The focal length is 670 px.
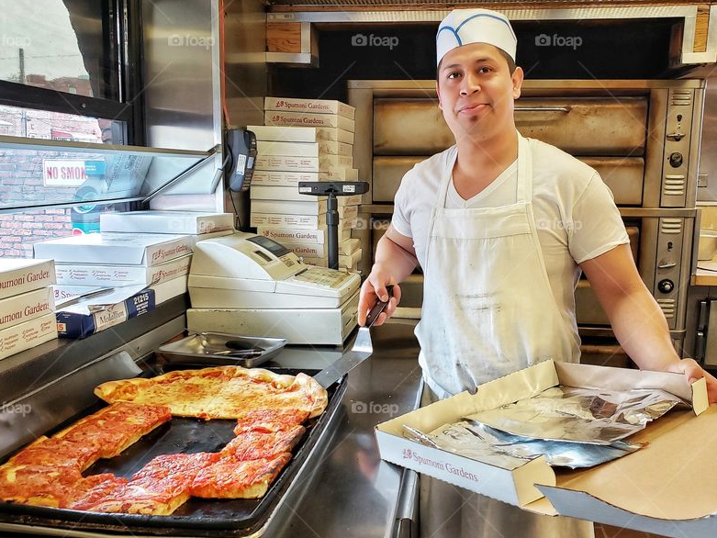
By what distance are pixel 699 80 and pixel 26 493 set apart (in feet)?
10.4

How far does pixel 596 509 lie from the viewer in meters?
0.98

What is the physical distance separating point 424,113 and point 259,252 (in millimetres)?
1322

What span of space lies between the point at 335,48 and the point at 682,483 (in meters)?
3.16

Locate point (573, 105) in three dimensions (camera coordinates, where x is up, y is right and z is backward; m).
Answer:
(0.78, 1.03, -3.20)

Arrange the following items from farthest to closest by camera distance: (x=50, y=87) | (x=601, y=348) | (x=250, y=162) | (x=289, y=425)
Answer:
(x=601, y=348), (x=250, y=162), (x=50, y=87), (x=289, y=425)

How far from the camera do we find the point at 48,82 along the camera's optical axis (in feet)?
7.21

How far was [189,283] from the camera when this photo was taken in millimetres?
2354

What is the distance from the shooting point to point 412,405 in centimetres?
182

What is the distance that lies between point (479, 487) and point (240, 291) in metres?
1.39

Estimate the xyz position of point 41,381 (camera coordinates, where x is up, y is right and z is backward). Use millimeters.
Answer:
(-268, -756, -1585)

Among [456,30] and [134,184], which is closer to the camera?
[456,30]

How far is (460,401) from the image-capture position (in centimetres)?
146

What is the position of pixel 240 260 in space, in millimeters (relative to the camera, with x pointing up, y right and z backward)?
(30, -408, -2313)

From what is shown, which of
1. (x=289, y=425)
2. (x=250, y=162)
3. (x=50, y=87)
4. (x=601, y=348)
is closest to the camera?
(x=289, y=425)

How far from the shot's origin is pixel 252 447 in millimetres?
1389

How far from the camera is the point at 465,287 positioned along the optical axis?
69.5 inches

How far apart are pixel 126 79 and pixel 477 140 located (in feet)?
5.40

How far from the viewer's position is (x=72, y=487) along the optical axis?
4.03ft

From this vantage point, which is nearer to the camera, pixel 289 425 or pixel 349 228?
pixel 289 425

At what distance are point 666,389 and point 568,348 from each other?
0.36 meters

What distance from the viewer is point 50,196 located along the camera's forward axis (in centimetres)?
223

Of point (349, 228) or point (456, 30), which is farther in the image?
point (349, 228)
